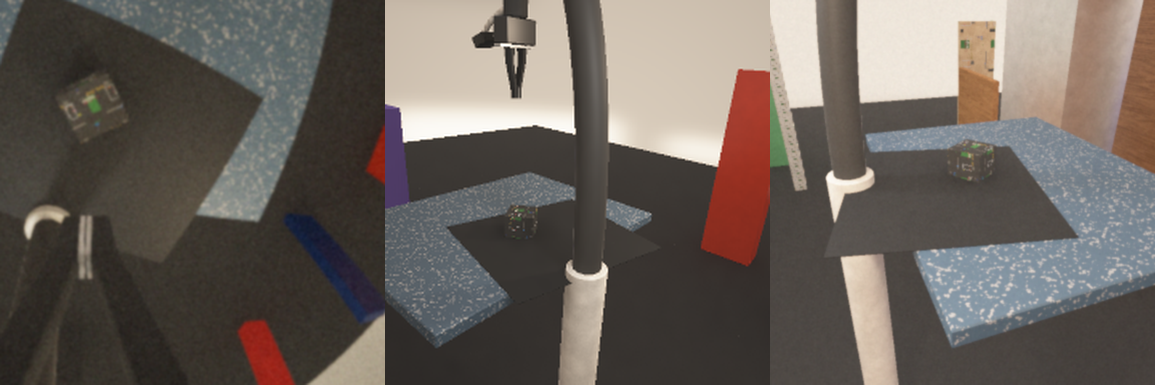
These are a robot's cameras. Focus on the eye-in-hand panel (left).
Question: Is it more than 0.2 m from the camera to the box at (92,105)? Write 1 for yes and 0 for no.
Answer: 1

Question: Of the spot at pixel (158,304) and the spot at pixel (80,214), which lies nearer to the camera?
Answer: spot at pixel (80,214)

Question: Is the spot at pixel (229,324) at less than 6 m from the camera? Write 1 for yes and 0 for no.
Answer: 1

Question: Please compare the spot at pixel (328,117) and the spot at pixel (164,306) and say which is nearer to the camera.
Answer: spot at pixel (328,117)

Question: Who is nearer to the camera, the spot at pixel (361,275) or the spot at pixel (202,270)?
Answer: spot at pixel (361,275)

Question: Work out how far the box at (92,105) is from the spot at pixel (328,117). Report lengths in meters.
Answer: 1.63

